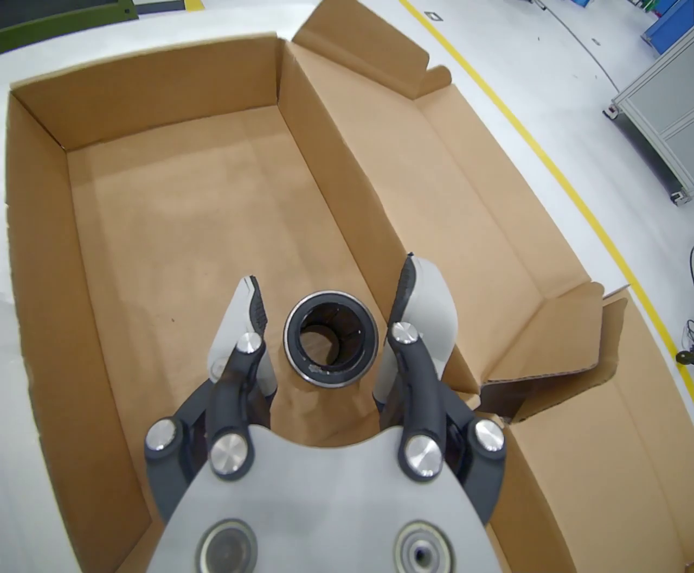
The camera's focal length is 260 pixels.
distance camera to the surface at 379,358 = 20.5 cm
lens-to-surface at 73,412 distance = 13.1 cm
the surface at 333,268 compared to the surface at 361,75, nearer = the surface at 333,268
3D distance between the surface at 93,106 and the surface at 73,412 = 22.9 cm
